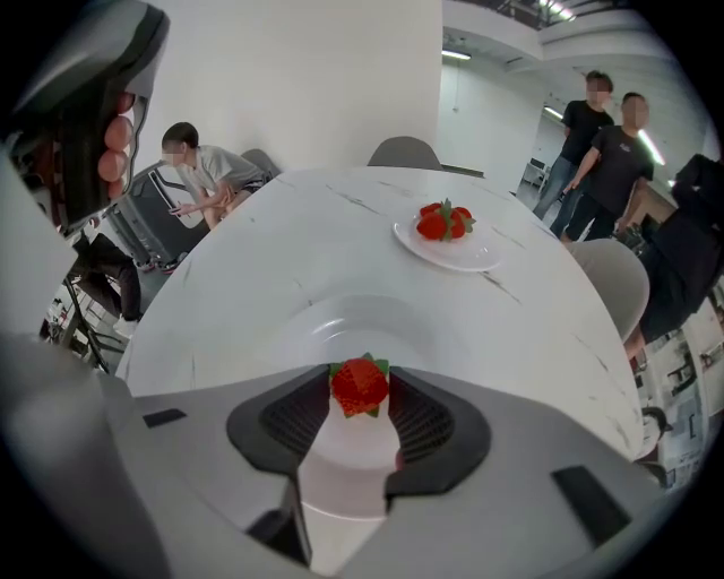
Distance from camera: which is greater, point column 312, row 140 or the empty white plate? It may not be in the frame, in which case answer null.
point column 312, row 140
